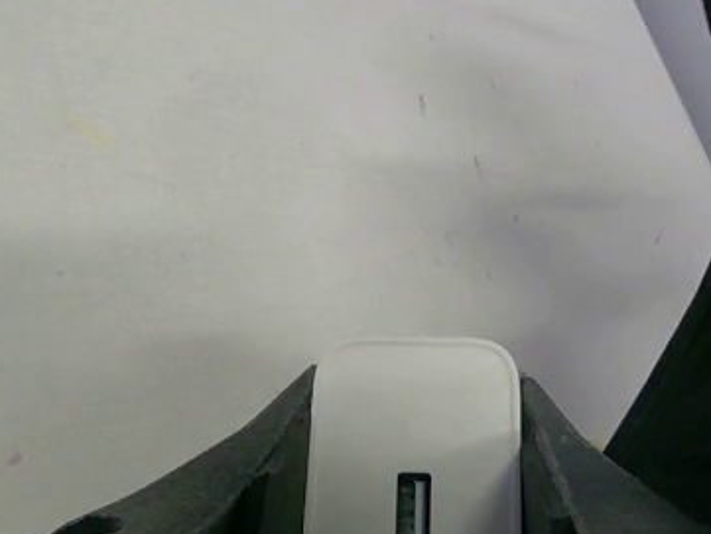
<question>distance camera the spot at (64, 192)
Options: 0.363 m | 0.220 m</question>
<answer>0.220 m</answer>
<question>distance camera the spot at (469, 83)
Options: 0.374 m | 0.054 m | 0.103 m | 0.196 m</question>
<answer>0.374 m</answer>
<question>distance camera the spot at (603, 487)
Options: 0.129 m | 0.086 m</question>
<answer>0.086 m</answer>
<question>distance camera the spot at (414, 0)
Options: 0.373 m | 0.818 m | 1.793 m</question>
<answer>0.373 m</answer>
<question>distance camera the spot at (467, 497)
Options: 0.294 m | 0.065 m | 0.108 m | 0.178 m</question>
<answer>0.108 m</answer>
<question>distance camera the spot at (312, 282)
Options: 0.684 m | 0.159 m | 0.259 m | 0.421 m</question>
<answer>0.259 m</answer>
